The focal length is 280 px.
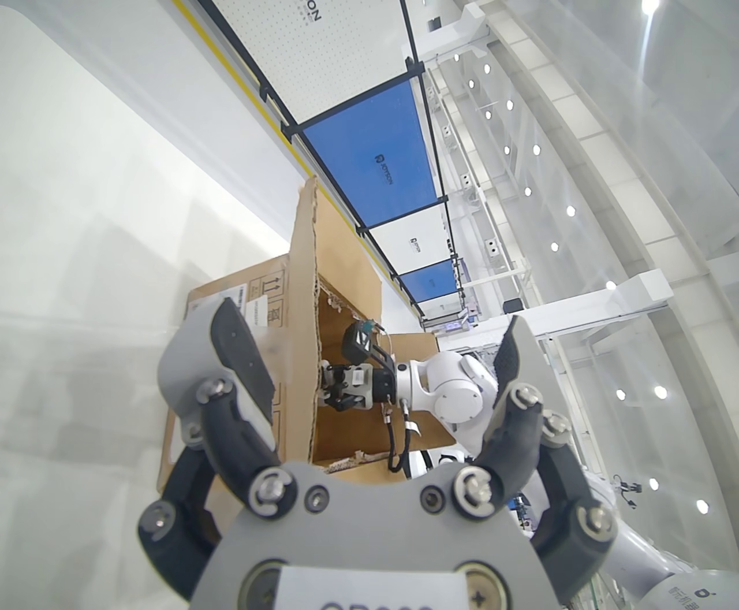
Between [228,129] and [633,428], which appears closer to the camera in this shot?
[228,129]

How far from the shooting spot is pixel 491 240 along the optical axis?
647.1 centimetres

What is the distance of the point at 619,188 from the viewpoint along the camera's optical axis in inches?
164.39

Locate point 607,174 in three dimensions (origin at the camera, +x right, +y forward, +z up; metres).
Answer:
(3.782, 4.278, 2.134)

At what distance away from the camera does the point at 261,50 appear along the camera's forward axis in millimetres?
1711

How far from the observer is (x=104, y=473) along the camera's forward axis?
226 millimetres

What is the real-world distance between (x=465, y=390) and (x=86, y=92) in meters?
0.60

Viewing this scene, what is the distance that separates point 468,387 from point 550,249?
706.0 centimetres

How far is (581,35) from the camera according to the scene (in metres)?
4.24

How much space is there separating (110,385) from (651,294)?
5470 mm

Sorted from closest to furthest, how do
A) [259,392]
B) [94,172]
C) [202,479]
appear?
[202,479] → [259,392] → [94,172]

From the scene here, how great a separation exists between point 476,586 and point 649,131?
6144 millimetres

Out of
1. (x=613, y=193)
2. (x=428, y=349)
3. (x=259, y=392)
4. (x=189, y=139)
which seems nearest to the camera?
(x=259, y=392)

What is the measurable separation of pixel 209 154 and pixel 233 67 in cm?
89.0

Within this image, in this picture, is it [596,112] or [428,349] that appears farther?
[596,112]

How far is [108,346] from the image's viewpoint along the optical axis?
0.845ft

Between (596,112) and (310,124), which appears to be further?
(596,112)

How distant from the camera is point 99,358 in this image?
248 millimetres

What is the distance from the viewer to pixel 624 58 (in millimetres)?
3660

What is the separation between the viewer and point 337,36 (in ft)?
5.53

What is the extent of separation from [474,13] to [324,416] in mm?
8250

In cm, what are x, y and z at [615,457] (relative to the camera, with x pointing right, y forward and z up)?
(455.1, 492.5, -291.7)

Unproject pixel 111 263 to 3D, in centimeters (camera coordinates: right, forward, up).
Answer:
(-28.1, 27.7, 4.4)
